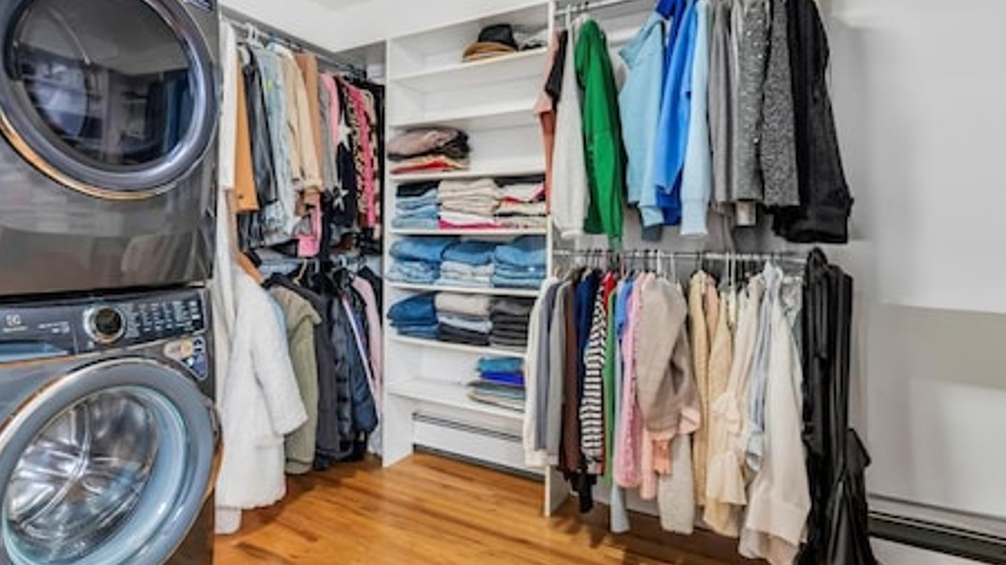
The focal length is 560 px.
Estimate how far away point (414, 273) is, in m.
2.580
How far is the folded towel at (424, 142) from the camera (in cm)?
253.1
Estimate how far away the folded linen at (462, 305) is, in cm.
246.7
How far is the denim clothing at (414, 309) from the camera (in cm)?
259.0
